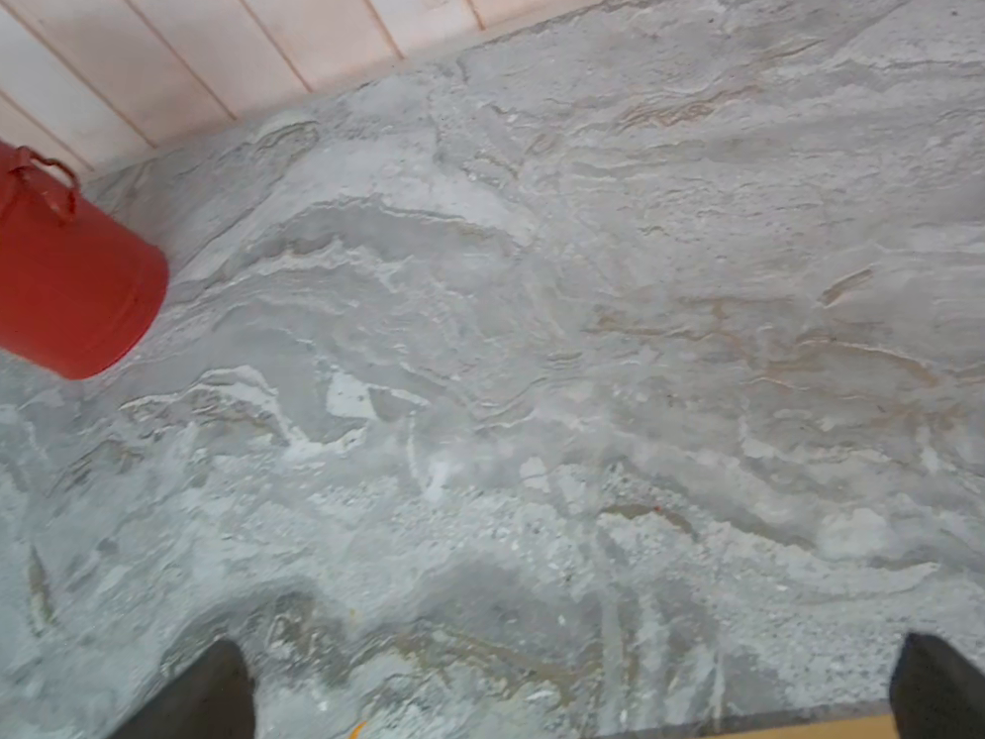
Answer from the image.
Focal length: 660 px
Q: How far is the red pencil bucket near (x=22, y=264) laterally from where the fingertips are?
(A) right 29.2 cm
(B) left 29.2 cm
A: B
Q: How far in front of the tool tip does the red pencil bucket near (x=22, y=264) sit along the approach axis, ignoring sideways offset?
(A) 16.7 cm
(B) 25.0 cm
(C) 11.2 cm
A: B
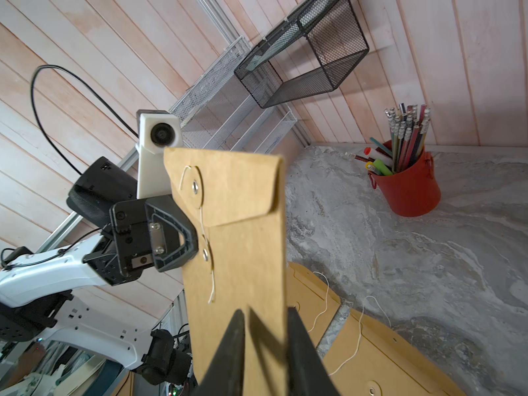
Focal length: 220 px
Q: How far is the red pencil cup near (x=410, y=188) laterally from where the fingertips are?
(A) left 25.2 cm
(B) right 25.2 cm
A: B
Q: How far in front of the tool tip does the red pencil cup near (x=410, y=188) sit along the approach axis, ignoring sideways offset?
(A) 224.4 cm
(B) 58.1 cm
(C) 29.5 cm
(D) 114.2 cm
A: C
